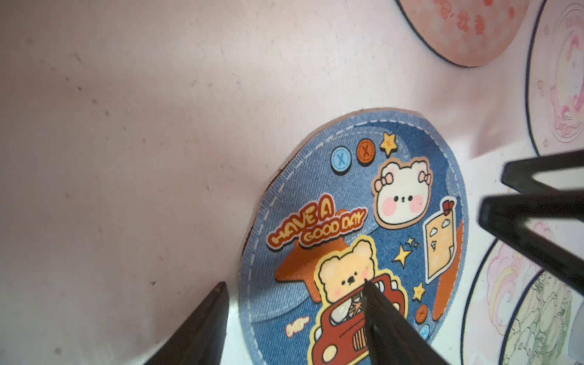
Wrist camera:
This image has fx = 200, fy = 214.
Prompt: how much do we translate the arm in the plane at right angles to the fingers to target the coaster located at column 363, row 209
Response: right 4.3 cm, up 1.9 cm

Prompt: What lateral correction lines the TCP up with the red bow located at column 449, row 204?
Response: right 11.7 cm

Prompt: how much further forward from fingertips to the red bow located at column 449, row 204
Response: 6.5 cm

Prompt: Estimate how much forward motion is left before the fingertips draw level with the coaster located at column 363, row 209.
Response: 3.8 cm

